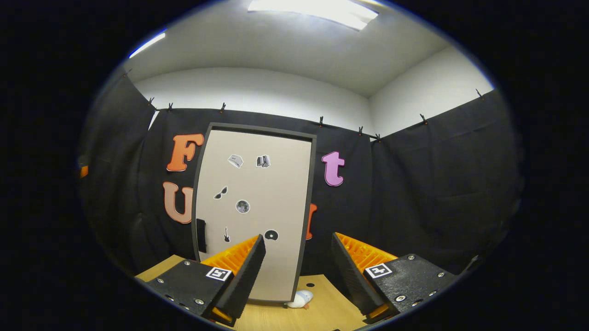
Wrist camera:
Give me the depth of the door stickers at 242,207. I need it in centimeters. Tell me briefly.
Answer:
From where the picture was taken, the door stickers at 242,207 is about 48.4 cm away.
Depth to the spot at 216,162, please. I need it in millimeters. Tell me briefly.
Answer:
In this image, the depth of the spot at 216,162 is roughly 496 mm.
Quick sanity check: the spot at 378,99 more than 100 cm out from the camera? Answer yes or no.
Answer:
Yes.
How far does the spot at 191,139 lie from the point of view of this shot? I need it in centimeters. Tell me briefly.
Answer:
Seen from the camera, the spot at 191,139 lies at a depth of 102.0 cm.
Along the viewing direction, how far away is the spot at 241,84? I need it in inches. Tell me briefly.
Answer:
Seen from the camera, the spot at 241,84 lies at a depth of 65.0 in.
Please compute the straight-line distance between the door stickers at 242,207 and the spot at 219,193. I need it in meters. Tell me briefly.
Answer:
As the crow flies, the door stickers at 242,207 to the spot at 219,193 is 0.104 m.
